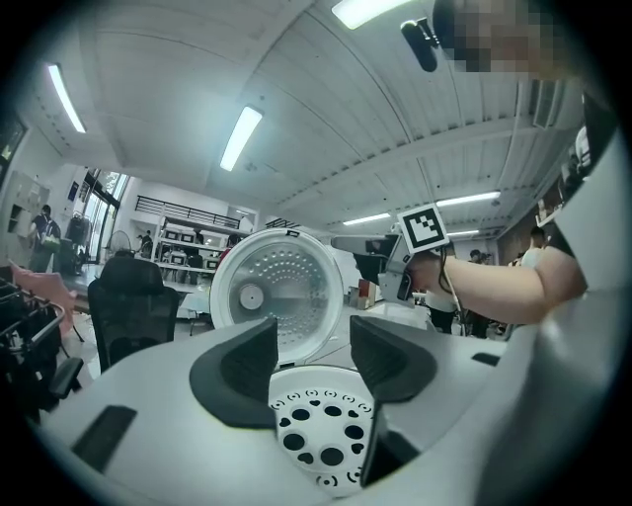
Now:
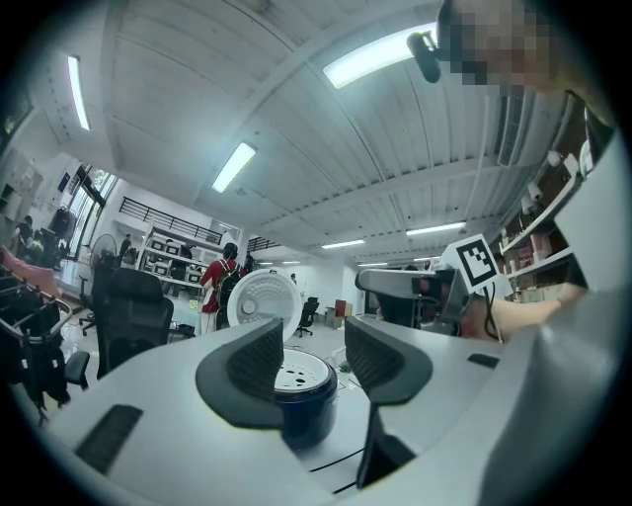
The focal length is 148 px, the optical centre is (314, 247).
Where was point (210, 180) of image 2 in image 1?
[217, 158]
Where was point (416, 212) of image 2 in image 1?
[446, 181]
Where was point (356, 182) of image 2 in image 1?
[380, 145]
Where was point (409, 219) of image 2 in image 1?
[438, 189]
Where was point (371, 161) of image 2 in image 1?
[396, 119]
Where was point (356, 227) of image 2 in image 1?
[380, 200]
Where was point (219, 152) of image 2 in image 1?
[223, 127]
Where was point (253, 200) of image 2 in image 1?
[266, 177]
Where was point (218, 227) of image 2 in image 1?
[236, 214]
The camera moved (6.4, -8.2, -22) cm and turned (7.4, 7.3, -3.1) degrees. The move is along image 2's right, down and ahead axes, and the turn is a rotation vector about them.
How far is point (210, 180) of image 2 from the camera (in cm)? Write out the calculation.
Match in image 1: (217, 158)
Lens distortion: too large to triangulate
Depth by eye ~ 228.2 cm
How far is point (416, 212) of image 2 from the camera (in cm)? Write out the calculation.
Match in image 1: (446, 181)
Lens distortion: too large to triangulate
Depth by eye ~ 275.0 cm
